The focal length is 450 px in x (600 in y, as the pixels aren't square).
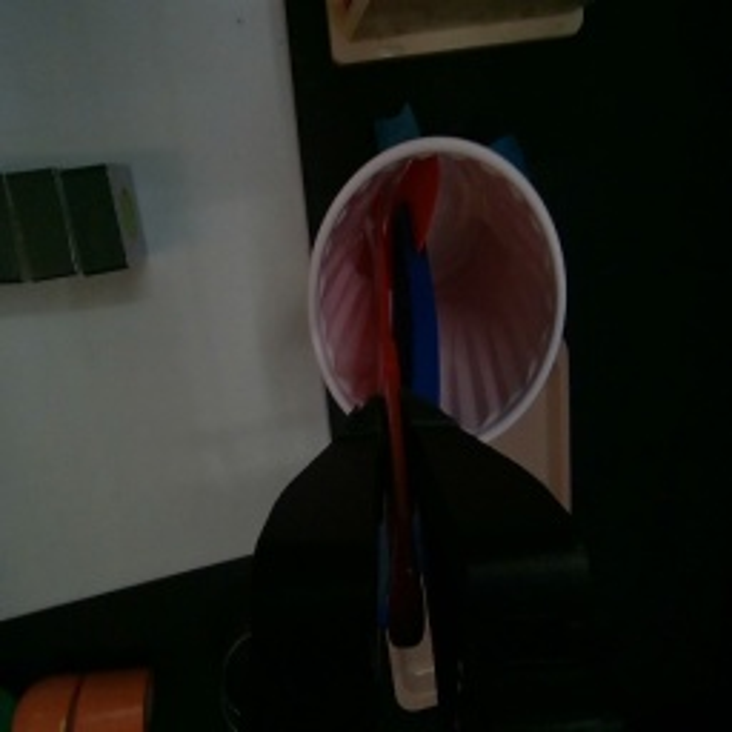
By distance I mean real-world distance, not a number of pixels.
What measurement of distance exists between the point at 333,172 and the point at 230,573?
21.6 cm

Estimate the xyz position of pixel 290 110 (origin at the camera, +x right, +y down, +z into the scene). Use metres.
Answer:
(-0.045, -0.110, 0.255)

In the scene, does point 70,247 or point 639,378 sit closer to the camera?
point 70,247

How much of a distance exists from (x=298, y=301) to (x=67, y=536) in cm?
18.8

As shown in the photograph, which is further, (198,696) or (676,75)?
(198,696)

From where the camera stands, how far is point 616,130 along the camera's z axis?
29.7 centimetres

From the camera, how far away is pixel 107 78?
0.234 metres

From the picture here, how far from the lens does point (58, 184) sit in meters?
0.197

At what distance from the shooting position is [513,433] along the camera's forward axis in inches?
13.14

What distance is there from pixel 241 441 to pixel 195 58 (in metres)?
0.171

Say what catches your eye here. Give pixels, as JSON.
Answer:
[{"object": "cup", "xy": [484, 287]}]

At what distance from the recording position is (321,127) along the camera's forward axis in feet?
0.854

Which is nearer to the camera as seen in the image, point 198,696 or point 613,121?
point 613,121

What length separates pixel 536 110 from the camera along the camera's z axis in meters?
0.282

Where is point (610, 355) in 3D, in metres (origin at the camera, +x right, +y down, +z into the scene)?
(0.183, -0.006, 0.337)

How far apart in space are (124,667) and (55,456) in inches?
5.04

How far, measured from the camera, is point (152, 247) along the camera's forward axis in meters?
0.257

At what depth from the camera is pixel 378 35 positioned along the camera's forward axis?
9.66 inches
